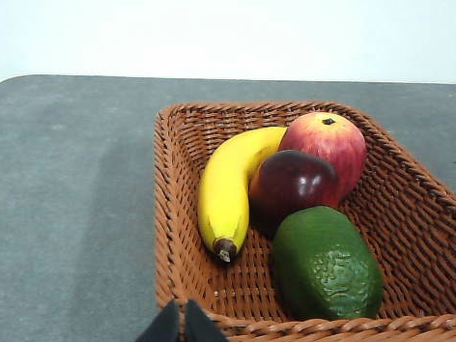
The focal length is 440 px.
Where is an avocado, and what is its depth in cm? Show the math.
Location: (327, 277)
Opposite edges: (273, 265), (375, 260)
Apparent size = sqrt((375 - 273)^2 + (265 - 260)^2) = 102 px
True size: about 5.9 cm
Depth = focal length * true size / apparent size = 440 * 5.9 / 102 = 25.5 cm
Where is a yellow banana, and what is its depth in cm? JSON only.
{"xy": [223, 207], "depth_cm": 29.8}
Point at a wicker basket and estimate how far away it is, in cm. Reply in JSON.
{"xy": [424, 237], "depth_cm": 28.8}
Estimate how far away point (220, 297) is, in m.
0.280
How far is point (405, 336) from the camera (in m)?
0.193
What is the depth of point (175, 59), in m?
0.702
